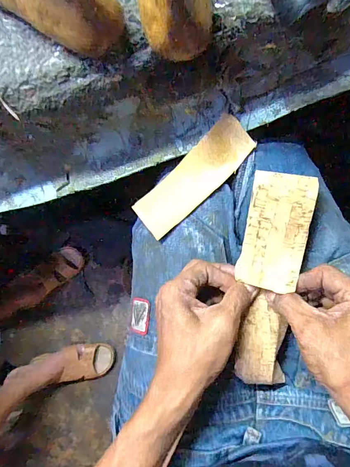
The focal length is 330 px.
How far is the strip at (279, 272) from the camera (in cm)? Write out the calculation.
Opposite edges: (286, 173), (249, 384)
True size ≈ 20.9 cm
Size in the image = √((286 − 249)² + (384 − 173)²) = 214 px
Distance = focal length × true size / size in the image = 330 × 20.9 / 214 = 32.2 cm
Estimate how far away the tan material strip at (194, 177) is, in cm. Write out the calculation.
Opposite edges: (243, 129), (146, 227)
True size ≈ 15.7 cm
Size in the image = √((243 − 146)² + (227 − 129)²) = 138 px
Distance = focal length × true size / size in the image = 330 × 15.7 / 138 = 37.5 cm
